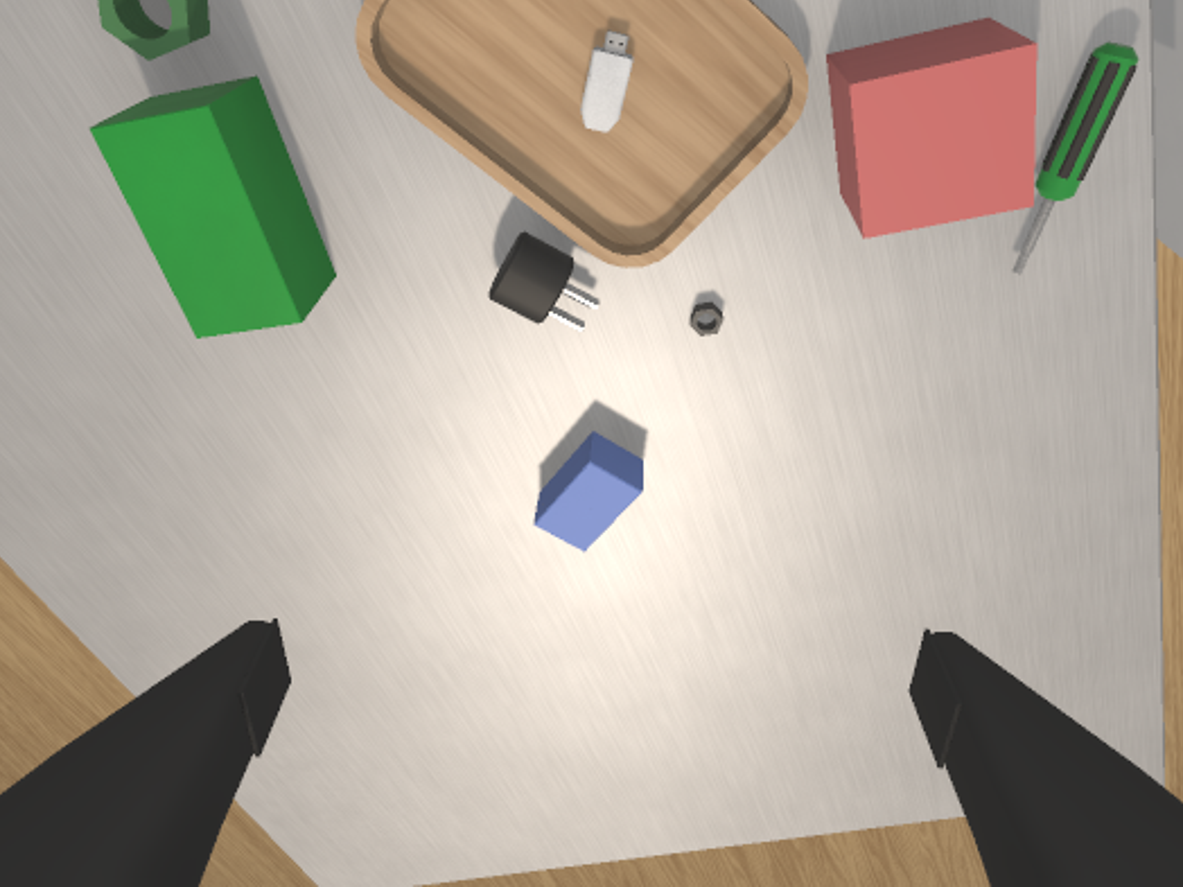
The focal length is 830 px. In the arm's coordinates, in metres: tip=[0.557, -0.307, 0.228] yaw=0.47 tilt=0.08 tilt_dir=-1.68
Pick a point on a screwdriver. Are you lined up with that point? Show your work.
Screwdriver: pixel (1080, 132)
Spot straight below the gripper: (634, 169)
Offset right in the picture ~ 0.163 m
Offset up in the picture ~ 0.023 m
Picture right, in the arm's axes = (cos(yaw), sin(yaw)) = (cos(0.47), sin(0.47)) = (0.892, 0.453)
Picture up, in the arm's axes = (-sin(yaw), cos(yaw)) = (-0.453, 0.892)
Move = offset right * picture right + offset up * picture up = 0.163 * (0.892, 0.453) + 0.023 * (-0.453, 0.892) = (0.135, 0.094) m
Target = tip + move = (0.557, -0.307) + (0.135, 0.094) = (0.692, -0.213) m
Distance to move = sqrt(0.135**2 + 0.094**2) = 0.165 m
Lined up (within 0.02 m)? 0.165 >= 0.02, so no
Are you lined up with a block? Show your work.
Block: pixel (935, 127)
Spot straight below the gripper: (634, 169)
Offset right in the picture ~ 0.100 m
Offset up in the picture ~ 0.032 m
Picture right, in the arm's axes = (cos(yaw), sin(yaw)) = (cos(0.47), sin(0.47)) = (0.892, 0.453)
Picture up, in the arm's axes = (-sin(yaw), cos(yaw)) = (-0.453, 0.892)
Move = offset right * picture right + offset up * picture up = 0.100 * (0.892, 0.453) + 0.032 * (-0.453, 0.892) = (0.075, 0.074) m
Target = tip + move = (0.557, -0.307) + (0.075, 0.074) = (0.632, -0.233) m
Distance to move = sqrt(0.075**2 + 0.074**2) = 0.105 m
Lined up (within 0.02 m)? 0.105 >= 0.02, so no
